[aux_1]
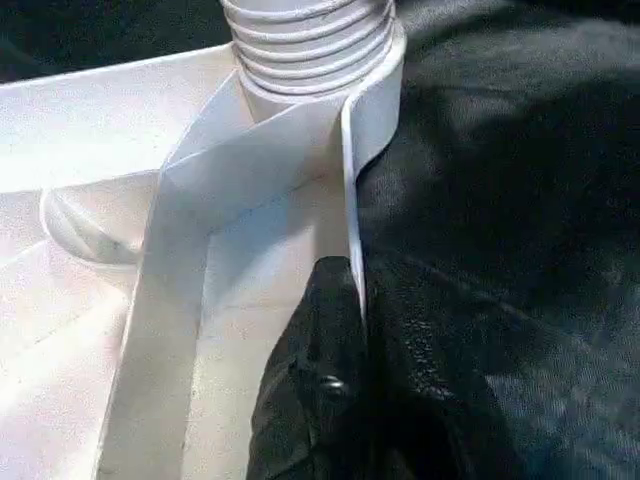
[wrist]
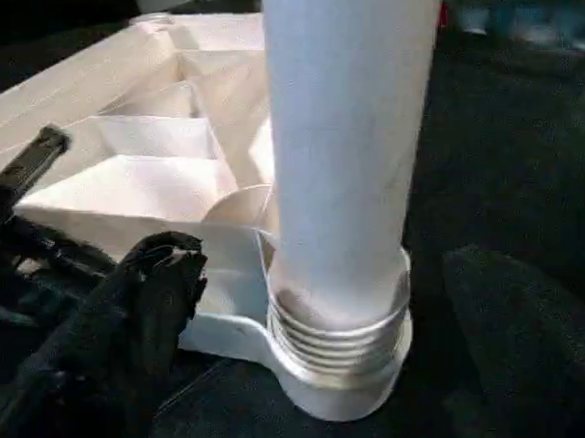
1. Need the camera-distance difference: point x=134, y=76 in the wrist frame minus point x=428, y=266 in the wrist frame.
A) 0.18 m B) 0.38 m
A) 0.18 m
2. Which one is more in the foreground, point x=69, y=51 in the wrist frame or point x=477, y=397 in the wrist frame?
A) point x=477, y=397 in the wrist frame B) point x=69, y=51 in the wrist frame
A) point x=477, y=397 in the wrist frame
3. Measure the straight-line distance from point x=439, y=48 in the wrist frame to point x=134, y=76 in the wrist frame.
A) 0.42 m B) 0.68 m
A) 0.42 m
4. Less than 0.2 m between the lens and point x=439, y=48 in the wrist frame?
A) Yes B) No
B) No
